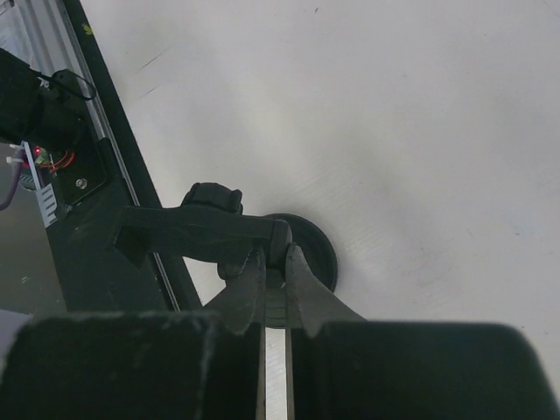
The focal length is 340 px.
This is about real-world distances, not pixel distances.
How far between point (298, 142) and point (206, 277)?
17.7 cm

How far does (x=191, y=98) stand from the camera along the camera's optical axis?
42.1 centimetres

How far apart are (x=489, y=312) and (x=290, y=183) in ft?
0.711

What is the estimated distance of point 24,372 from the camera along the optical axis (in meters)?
0.031

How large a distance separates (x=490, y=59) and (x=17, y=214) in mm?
602

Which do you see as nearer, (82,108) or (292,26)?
(292,26)

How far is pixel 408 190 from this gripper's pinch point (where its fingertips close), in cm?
21.9

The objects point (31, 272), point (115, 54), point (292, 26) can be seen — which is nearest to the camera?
point (292, 26)

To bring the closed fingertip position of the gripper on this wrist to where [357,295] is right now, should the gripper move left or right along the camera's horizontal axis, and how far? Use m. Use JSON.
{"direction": "right", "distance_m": 0.073}

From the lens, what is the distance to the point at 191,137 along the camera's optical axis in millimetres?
409

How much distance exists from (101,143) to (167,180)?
116 millimetres

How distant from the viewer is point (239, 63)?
40.9 centimetres

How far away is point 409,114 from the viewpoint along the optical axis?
0.339m

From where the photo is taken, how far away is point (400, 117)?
0.341 m

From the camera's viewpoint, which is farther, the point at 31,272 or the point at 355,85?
the point at 31,272

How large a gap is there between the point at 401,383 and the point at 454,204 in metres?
0.319

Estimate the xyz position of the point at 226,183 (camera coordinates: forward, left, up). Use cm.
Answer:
(38.4, 6.2, 3.5)

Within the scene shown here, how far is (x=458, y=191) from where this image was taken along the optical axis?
0.313 m

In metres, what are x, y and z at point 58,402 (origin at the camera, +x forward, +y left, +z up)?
(0.029, 0.019, -0.016)

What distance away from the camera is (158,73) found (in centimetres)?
44.4

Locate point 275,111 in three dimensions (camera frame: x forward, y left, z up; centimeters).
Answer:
(38.3, 0.7, 11.5)

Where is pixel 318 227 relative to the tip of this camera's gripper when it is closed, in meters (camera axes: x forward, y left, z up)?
(0.194, -0.039, 0.004)

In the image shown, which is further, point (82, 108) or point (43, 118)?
point (82, 108)

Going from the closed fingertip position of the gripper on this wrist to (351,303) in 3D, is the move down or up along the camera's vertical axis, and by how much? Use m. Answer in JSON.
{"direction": "down", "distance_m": 0.066}

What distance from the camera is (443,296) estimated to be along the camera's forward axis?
0.300 metres

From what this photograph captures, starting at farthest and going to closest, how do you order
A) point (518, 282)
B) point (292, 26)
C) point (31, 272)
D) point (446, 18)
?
point (31, 272)
point (292, 26)
point (446, 18)
point (518, 282)

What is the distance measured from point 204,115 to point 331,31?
0.174 meters
